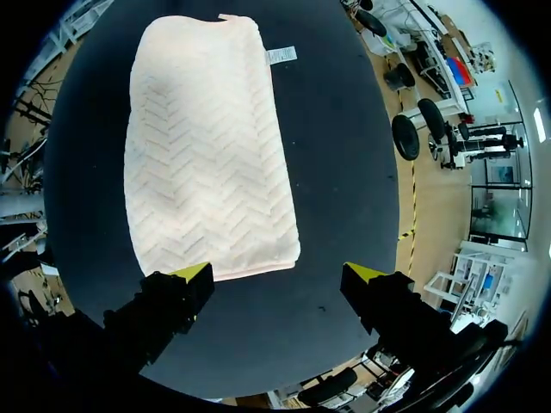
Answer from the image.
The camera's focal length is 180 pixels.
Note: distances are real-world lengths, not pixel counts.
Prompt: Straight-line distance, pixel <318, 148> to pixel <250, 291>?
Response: 22.0 centimeters.

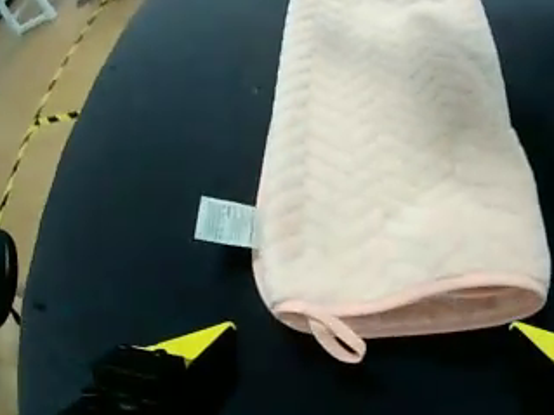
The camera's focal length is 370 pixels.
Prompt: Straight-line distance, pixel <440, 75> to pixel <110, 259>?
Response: 29.5 centimeters.

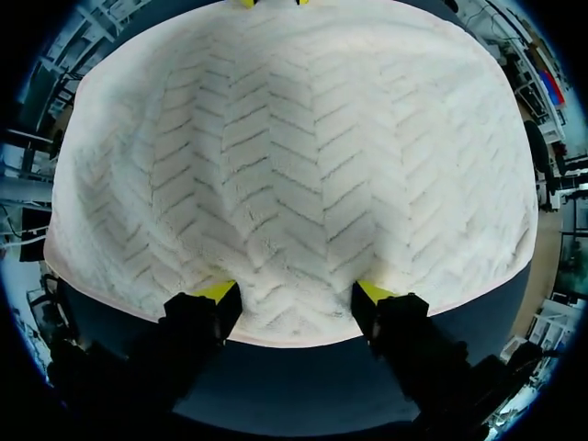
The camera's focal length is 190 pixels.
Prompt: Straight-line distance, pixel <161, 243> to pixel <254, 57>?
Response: 14.1 centimeters.

